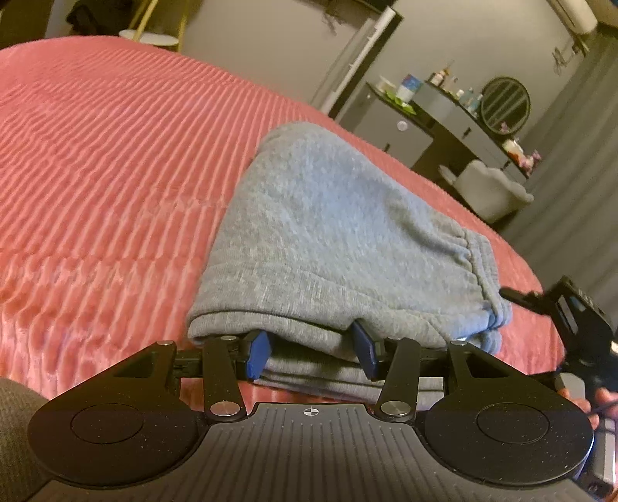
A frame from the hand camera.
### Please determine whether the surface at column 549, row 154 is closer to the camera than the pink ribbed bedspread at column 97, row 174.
no

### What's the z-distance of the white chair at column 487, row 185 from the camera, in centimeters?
I'd say 128.6cm.

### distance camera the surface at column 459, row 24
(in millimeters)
Around 1144mm.

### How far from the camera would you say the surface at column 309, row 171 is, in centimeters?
About 24.4cm from the camera.

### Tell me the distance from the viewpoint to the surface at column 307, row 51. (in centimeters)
144.9cm from the camera.

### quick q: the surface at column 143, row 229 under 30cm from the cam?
yes

